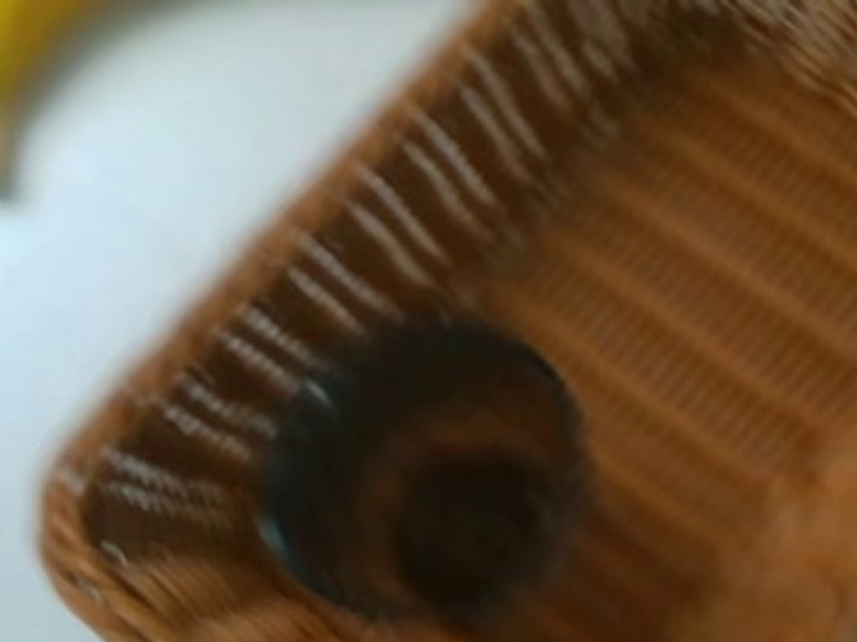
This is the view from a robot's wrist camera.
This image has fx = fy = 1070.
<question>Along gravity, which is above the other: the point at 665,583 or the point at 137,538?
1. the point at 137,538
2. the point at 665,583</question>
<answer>1</answer>
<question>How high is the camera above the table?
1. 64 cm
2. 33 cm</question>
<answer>2</answer>
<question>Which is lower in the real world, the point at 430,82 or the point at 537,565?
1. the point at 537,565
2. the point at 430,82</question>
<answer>1</answer>
